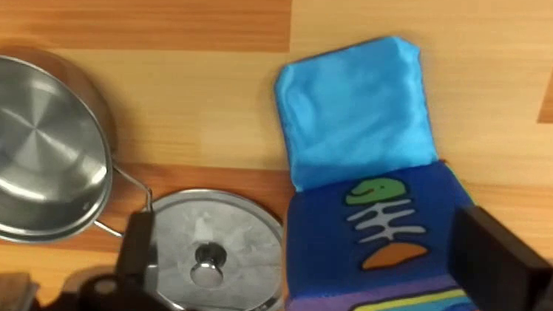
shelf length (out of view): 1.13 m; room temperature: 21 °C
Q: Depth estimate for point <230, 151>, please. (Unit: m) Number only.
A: 0.279
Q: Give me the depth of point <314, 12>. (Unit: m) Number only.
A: 0.249
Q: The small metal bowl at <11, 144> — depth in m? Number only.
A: 0.279
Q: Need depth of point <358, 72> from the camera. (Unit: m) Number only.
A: 0.253
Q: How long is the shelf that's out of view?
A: The shelf is 1.13 m long.
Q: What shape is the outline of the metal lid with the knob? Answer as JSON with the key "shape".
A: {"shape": "round"}
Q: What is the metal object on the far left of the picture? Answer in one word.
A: Pot
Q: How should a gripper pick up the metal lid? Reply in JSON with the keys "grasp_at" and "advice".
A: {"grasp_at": "the knob in the middle", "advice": "Close firmly on the knob and lift straight up, as smooth metal can slip."}
